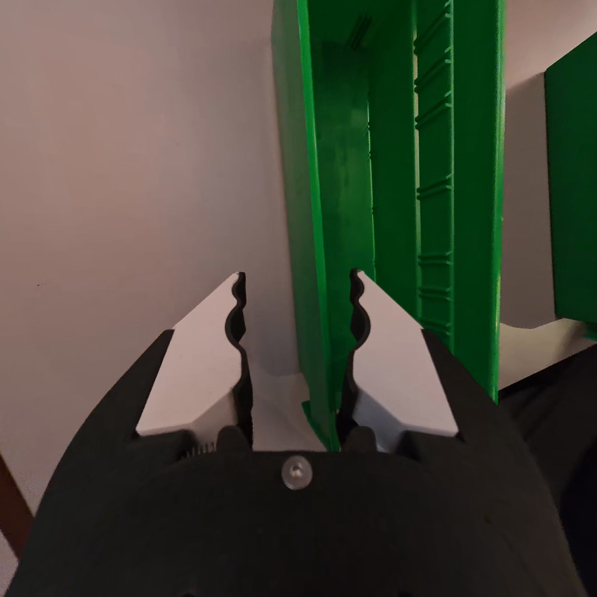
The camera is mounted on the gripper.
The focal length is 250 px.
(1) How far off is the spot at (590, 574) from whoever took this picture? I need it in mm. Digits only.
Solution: 279
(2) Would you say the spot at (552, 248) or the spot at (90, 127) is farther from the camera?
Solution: spot at (552, 248)
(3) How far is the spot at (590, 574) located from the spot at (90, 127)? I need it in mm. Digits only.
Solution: 635
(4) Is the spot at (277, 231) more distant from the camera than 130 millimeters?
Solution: yes
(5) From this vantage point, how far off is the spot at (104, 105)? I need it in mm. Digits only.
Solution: 167
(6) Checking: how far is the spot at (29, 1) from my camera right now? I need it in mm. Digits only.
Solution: 152
